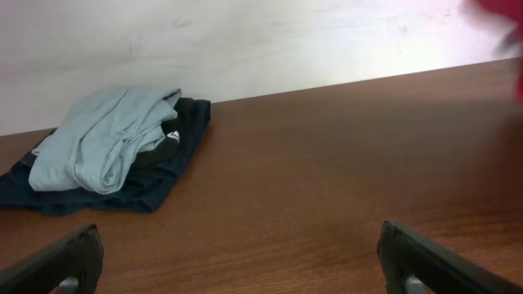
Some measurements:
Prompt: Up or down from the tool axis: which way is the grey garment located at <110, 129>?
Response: down

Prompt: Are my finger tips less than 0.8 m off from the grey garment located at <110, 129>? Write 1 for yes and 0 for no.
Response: 1

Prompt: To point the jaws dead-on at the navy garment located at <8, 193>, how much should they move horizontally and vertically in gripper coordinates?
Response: 0.313 m left and 0.163 m down

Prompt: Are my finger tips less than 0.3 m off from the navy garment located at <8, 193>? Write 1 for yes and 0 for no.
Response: 0

